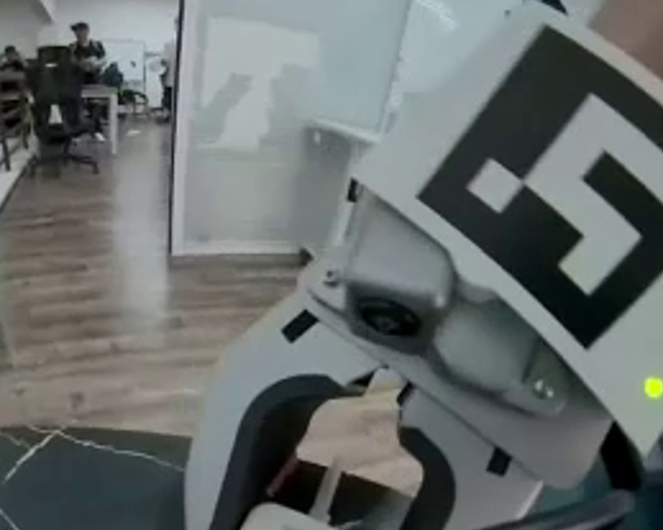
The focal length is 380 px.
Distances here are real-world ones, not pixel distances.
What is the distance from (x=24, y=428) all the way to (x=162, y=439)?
75 mm

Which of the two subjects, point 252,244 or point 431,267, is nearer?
point 431,267

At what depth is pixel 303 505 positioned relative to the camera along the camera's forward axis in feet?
0.46

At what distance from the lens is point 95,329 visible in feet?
4.15

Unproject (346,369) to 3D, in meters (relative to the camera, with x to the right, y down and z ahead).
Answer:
(0.005, 0.031, 0.117)

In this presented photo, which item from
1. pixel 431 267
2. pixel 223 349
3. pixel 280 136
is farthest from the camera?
pixel 280 136

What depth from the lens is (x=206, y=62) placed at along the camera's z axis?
166.9 centimetres

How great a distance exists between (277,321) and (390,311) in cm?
3.9

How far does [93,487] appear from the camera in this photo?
12.7 cm

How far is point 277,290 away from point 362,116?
39.27 inches

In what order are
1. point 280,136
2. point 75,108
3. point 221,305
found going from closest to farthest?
point 221,305 → point 280,136 → point 75,108

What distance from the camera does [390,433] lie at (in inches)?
48.40

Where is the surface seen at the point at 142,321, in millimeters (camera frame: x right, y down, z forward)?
(-720, 183, 1378)

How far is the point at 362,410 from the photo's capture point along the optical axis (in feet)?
4.24

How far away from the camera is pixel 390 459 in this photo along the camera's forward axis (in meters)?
1.12

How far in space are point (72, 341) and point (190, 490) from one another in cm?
136.6

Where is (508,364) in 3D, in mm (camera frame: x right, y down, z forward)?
(46, 23, 97)

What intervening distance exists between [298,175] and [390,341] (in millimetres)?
2030

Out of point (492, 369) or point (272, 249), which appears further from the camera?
point (272, 249)

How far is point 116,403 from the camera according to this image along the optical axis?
98.6 cm

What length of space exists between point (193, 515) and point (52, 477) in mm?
78

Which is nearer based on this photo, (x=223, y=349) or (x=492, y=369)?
(x=492, y=369)

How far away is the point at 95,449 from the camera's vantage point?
14.7cm
